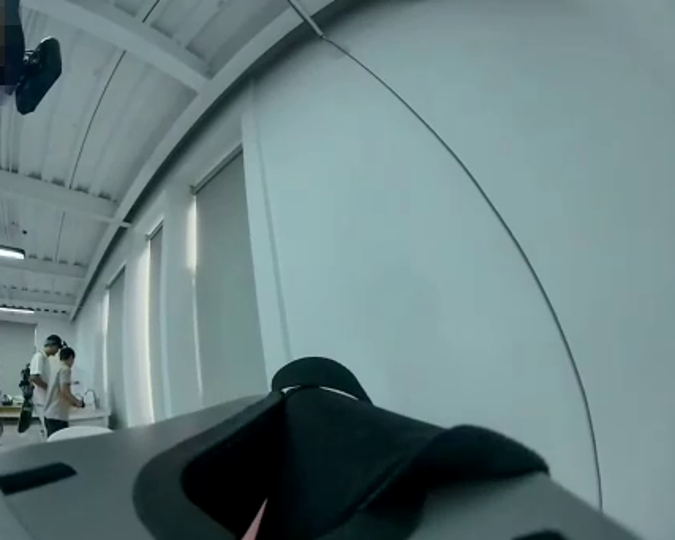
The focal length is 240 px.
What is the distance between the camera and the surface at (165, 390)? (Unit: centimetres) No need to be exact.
That's 106 cm.
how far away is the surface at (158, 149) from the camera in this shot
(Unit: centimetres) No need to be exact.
Somewhere near 135 cm.
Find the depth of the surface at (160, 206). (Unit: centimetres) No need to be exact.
The camera is 173 cm from the surface at (160, 206).
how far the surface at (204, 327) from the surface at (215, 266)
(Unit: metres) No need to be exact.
Looks like 0.40 m.
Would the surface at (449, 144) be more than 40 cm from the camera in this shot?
Yes
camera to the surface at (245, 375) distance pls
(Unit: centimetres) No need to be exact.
107 cm.
